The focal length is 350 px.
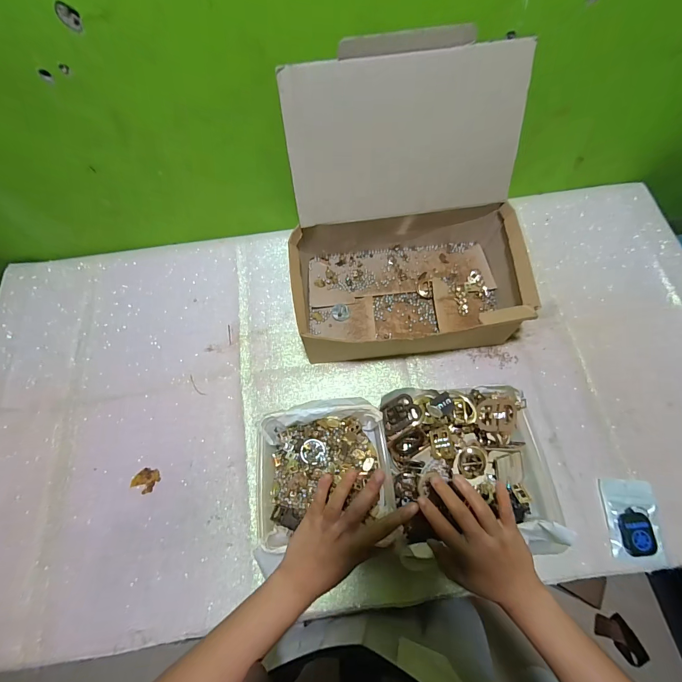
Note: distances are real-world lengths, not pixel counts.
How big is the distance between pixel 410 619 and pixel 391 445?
0.718 ft

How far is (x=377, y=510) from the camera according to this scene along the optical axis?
1.426ft

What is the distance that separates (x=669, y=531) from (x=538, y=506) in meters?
0.161

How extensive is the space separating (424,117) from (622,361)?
465 millimetres

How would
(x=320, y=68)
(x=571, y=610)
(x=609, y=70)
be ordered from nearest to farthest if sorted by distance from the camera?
(x=320, y=68) < (x=609, y=70) < (x=571, y=610)

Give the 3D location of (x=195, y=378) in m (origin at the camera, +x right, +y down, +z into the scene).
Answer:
(-0.231, 0.059, 0.547)

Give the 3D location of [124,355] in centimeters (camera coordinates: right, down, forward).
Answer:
(-35.2, 2.3, 56.1)

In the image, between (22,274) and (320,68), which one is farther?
(22,274)

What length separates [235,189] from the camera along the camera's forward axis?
1.856ft

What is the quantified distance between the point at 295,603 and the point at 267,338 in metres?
0.357

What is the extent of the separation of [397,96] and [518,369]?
1.390 ft

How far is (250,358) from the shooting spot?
0.557m

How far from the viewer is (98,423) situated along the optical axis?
53.0 centimetres

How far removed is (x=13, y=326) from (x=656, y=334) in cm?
104.7

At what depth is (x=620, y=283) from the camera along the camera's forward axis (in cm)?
57.5

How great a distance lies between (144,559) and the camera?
457 millimetres

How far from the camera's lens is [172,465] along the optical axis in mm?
501

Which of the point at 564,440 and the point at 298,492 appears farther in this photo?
the point at 564,440

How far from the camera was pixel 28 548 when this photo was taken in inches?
18.35

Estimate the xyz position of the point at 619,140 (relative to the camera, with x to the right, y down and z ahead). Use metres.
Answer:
(0.460, -0.332, 0.572)

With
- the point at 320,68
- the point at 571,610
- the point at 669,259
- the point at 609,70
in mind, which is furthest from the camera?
the point at 571,610

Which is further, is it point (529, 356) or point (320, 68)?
point (529, 356)

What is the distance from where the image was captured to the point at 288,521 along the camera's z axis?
16.84 inches
